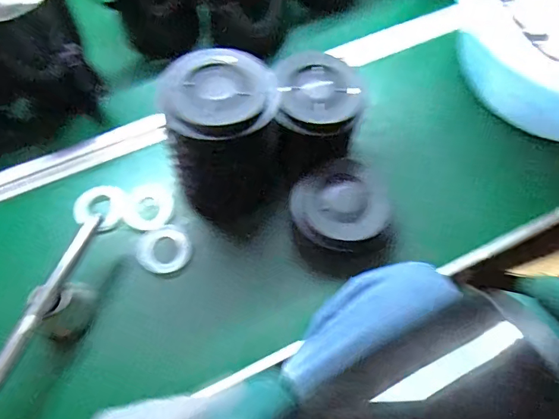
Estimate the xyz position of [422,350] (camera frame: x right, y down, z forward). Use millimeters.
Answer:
(76, 75, 236)

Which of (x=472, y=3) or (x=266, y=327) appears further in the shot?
(x=472, y=3)

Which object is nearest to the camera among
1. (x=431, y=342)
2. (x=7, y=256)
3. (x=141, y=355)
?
(x=431, y=342)

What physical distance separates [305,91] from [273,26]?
22.5 cm

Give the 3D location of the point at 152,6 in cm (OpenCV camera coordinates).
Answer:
(-17.8, -28.4, 62.3)

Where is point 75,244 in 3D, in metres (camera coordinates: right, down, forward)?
(-0.224, 0.039, 0.489)

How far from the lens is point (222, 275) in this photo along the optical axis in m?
0.543

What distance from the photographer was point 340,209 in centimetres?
53.3

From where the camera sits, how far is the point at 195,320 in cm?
52.8

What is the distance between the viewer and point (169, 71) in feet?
1.530

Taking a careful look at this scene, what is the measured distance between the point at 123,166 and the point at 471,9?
549mm

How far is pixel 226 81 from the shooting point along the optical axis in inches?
18.50

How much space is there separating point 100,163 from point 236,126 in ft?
0.874

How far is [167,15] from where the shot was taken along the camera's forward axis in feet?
2.105

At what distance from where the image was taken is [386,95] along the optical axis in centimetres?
66.5

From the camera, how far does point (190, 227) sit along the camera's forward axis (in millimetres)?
560

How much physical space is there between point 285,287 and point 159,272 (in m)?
0.155

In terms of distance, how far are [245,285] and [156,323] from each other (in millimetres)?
114

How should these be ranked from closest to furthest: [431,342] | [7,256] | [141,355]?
[431,342]
[141,355]
[7,256]

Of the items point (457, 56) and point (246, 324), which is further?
point (457, 56)

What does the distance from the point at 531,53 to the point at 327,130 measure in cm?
30.4

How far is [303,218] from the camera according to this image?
523 millimetres

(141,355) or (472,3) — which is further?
(472,3)
